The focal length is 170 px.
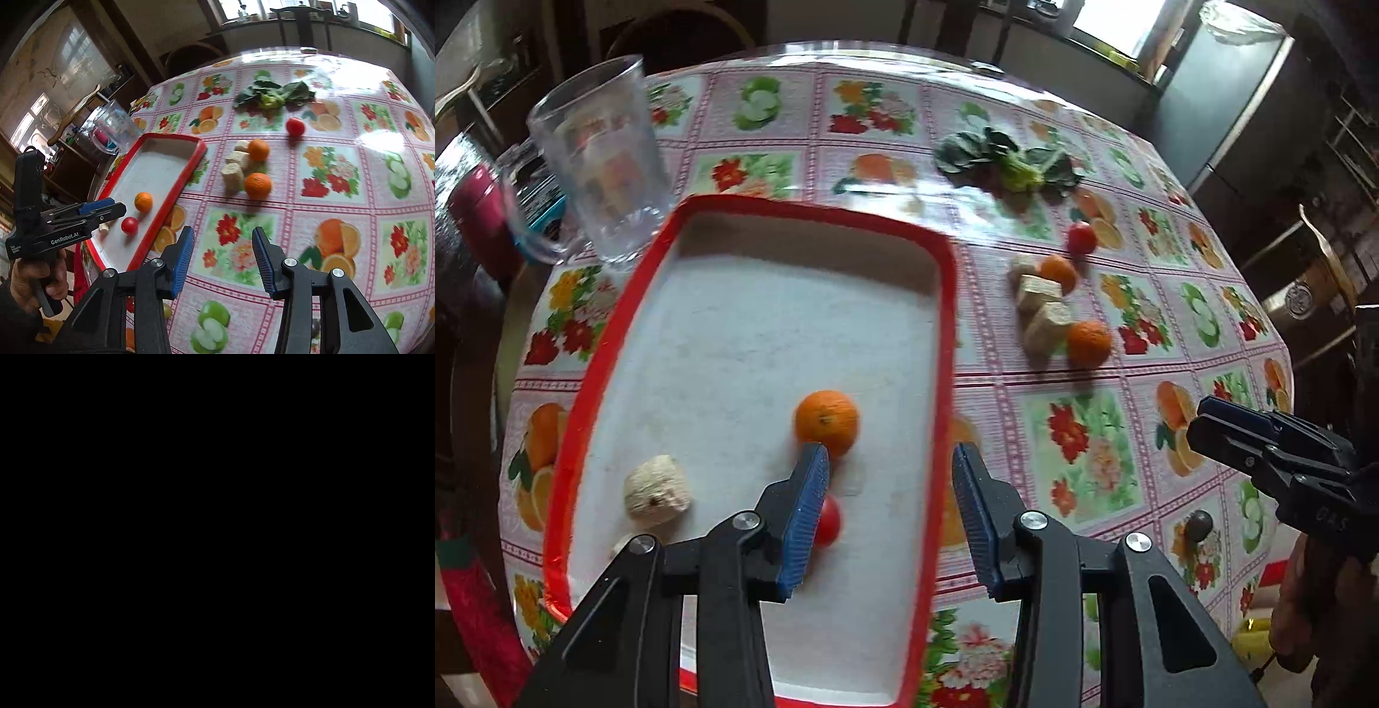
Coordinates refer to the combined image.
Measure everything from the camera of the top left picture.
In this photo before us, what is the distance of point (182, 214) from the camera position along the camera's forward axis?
0.838 ft

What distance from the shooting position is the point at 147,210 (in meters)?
0.273

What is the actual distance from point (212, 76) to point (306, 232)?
445 mm

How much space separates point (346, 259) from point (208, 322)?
0.188m

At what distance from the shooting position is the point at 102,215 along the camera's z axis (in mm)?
156

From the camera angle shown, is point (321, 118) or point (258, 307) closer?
point (258, 307)

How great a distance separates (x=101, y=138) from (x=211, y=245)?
0.559m

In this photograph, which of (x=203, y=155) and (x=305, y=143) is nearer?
(x=305, y=143)

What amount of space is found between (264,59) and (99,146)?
0.508 meters

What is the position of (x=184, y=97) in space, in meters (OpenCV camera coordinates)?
(-0.106, -0.254, 0.415)

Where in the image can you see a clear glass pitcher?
[114, 128]

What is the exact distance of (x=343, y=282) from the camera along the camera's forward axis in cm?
5.4

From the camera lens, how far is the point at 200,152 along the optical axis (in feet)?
0.923

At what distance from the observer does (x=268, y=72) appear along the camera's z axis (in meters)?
0.337

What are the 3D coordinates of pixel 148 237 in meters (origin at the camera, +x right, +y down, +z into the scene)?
(-0.111, 0.075, 0.227)

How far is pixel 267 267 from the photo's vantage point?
7.7 cm

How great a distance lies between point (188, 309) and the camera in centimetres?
17.8

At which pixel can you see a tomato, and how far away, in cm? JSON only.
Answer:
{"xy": [295, 126], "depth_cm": 23.8}

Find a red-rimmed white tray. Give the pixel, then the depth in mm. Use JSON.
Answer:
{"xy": [174, 196], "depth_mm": 258}

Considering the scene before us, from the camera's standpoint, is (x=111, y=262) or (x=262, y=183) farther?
(x=111, y=262)
